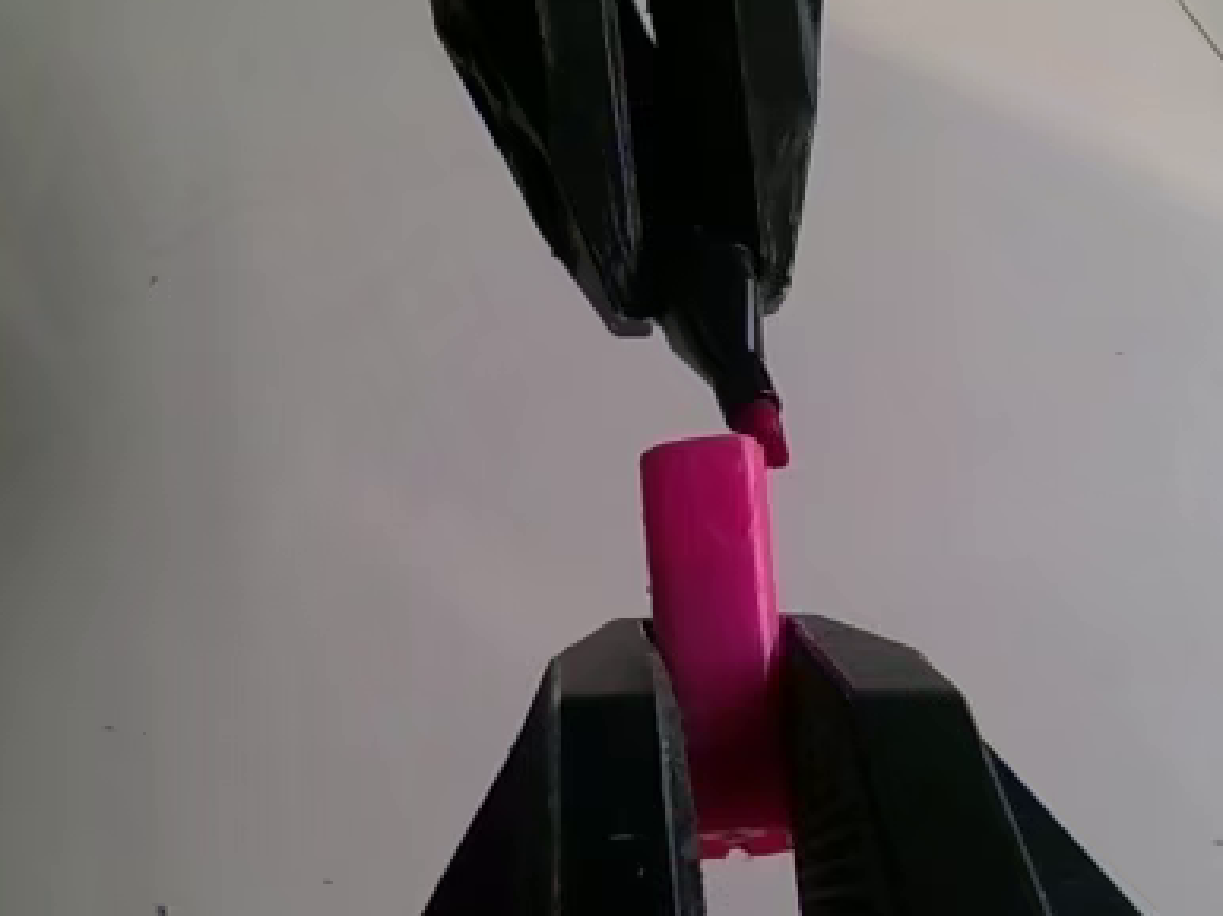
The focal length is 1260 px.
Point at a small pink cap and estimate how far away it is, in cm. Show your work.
Pixel: (714, 600)
Edge pixels: (701, 437), (735, 848)
Size in the image = sqrt((735 - 701)**2 + (848 - 437)**2) = 412 px
Physical size ~ 3.3 cm
Depth = focal length * physical size / size in the image = 1260 * 3.3 / 412 = 10.1 cm
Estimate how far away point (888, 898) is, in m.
0.07
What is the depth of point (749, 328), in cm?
11.9
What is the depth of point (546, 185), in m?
0.12
